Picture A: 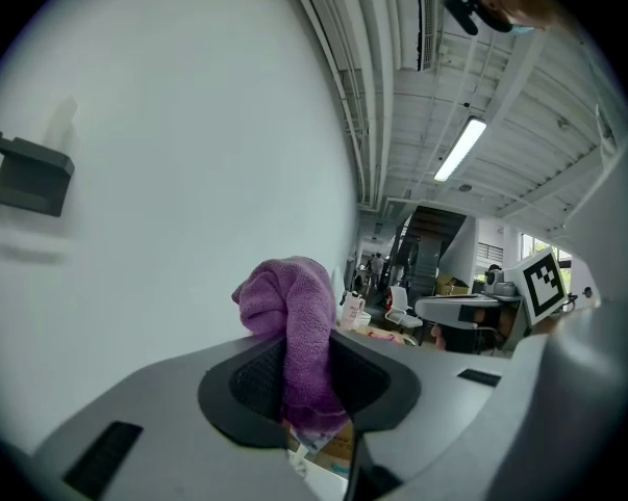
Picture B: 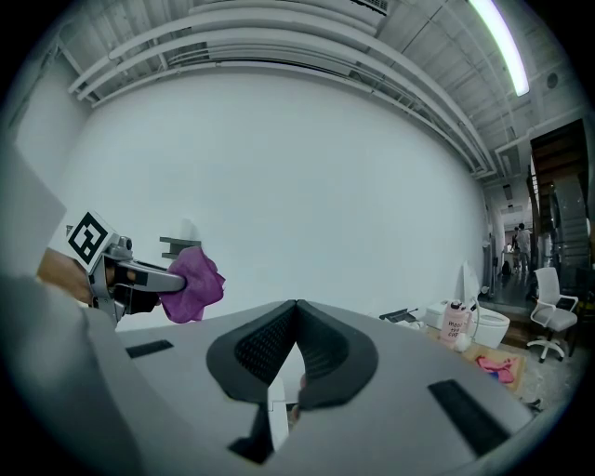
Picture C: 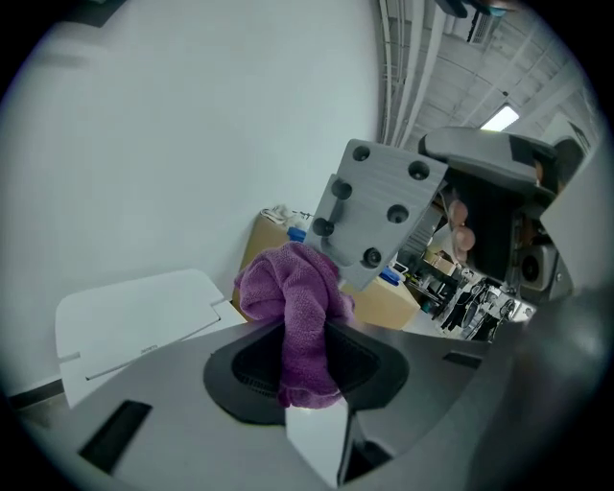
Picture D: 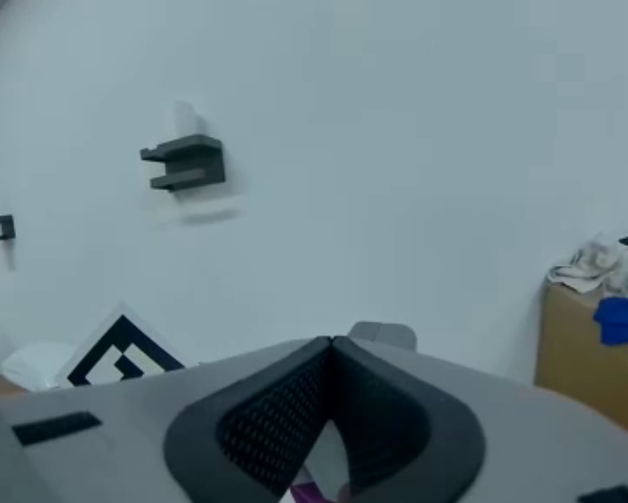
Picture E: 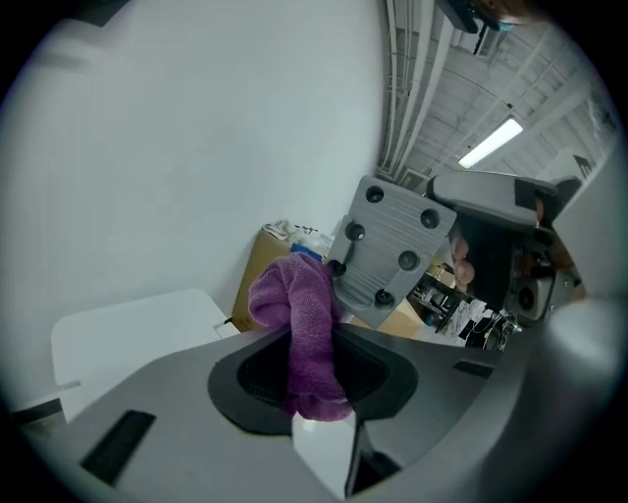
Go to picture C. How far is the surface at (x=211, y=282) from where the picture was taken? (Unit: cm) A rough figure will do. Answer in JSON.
{"estimate_cm": 36}
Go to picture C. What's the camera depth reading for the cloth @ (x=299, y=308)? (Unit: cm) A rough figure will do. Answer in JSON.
{"estimate_cm": 9}
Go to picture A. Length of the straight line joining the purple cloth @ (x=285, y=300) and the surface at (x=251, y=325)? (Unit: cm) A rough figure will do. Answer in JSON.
{"estimate_cm": 3}
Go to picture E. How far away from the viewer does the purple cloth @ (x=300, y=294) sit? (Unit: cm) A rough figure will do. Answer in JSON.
{"estimate_cm": 10}
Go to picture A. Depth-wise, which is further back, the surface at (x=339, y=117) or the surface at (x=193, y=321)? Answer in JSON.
{"estimate": "surface at (x=339, y=117)"}
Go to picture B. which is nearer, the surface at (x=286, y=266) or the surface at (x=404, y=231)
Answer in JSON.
{"estimate": "surface at (x=286, y=266)"}
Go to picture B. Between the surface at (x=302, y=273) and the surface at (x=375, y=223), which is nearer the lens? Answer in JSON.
{"estimate": "surface at (x=302, y=273)"}
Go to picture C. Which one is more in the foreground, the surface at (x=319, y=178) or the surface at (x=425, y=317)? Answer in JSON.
{"estimate": "surface at (x=319, y=178)"}
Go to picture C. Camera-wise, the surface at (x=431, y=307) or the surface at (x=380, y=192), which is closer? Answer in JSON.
{"estimate": "surface at (x=380, y=192)"}
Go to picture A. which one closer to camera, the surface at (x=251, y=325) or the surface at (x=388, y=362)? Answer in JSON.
{"estimate": "surface at (x=388, y=362)"}
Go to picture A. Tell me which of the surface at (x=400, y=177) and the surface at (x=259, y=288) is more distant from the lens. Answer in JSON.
{"estimate": "surface at (x=400, y=177)"}
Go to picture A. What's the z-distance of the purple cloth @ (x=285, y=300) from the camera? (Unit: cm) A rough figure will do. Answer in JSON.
{"estimate_cm": 10}
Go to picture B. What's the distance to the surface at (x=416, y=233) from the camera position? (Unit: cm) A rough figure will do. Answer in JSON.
{"estimate_cm": 81}
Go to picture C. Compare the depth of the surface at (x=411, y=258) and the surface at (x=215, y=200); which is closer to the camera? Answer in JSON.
{"estimate": "surface at (x=215, y=200)"}
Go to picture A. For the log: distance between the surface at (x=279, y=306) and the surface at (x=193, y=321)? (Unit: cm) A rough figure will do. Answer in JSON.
{"estimate_cm": 48}
